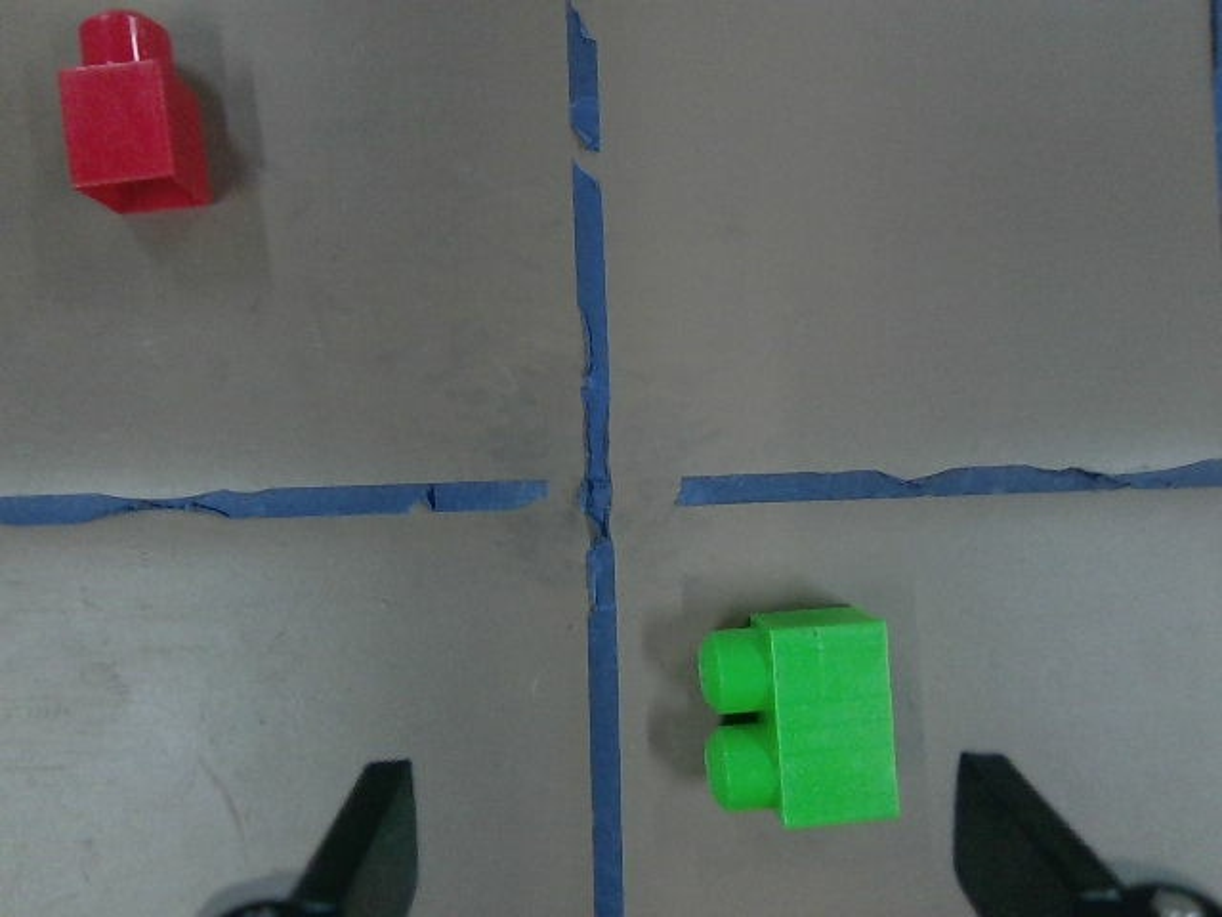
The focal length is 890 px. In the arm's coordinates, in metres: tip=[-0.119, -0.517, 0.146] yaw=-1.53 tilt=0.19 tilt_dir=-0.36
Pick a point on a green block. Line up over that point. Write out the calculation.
Green block: at (808, 755)
Where the gripper would land: (619, 653)
Gap right in the picture ~ 0.056 m
Gap up in the picture ~ -0.028 m
Picture right, in the arm's axes = (cos(yaw), sin(yaw)) = (cos(-1.53), sin(-1.53)) = (0.041, -0.999)
Picture up, in the arm's axes = (-sin(yaw), cos(yaw)) = (0.999, 0.041)
Move = gap right * picture right + gap up * picture up = 0.056 * (0.041, -0.999) + (-0.028) * (0.999, 0.041) = (-0.026, -0.057) m
Goal = tip + move = (-0.119, -0.517) + (-0.026, -0.057) = (-0.145, -0.574) m
Length of the move = sqrt((-0.026)**2 + (-0.057)**2) = 0.063 m
Lined up already (within 0.02 m)? 0.063 >= 0.02, so no
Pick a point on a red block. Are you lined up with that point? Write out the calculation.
Red block: at (134, 132)
Where the gripper would land: (619, 653)
Gap right in the picture ~ -0.146 m
Gap up in the picture ~ 0.168 m
Picture right, in the arm's axes = (cos(yaw), sin(yaw)) = (cos(-1.53), sin(-1.53)) = (0.041, -0.999)
Picture up, in the arm's axes = (-sin(yaw), cos(yaw)) = (0.999, 0.041)
Move = gap right * picture right + gap up * picture up = -0.146 * (0.041, -0.999) + 0.168 * (0.999, 0.041) = (0.162, 0.153) m
Goal = tip + move = (-0.119, -0.517) + (0.162, 0.153) = (0.043, -0.364) m
Length of the move = sqrt(0.162**2 + 0.153**2) = 0.223 m
Lined up (within 0.02 m)? 0.223 >= 0.02, so no
